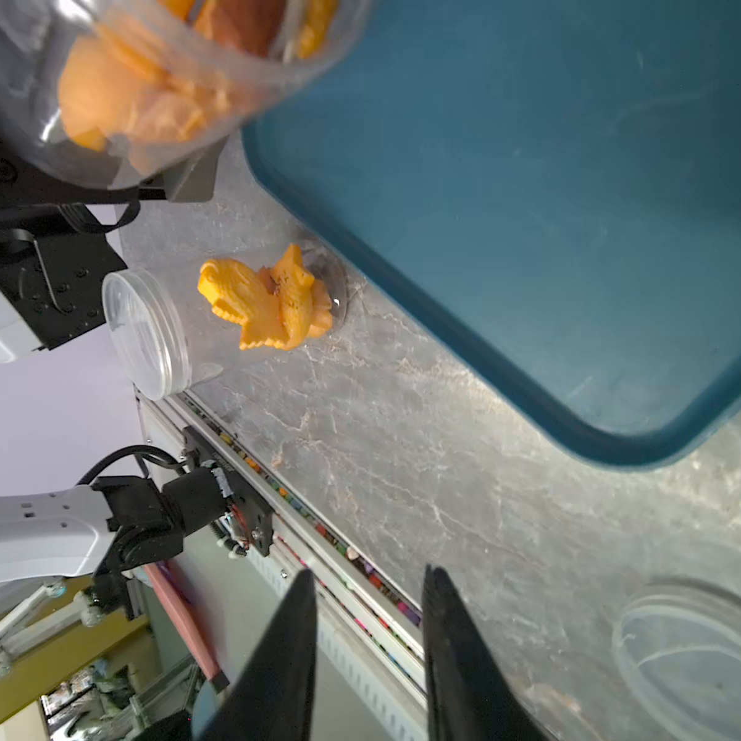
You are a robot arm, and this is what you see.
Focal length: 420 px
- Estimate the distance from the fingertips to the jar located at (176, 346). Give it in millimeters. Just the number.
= 153
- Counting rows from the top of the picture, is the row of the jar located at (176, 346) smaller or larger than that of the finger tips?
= smaller
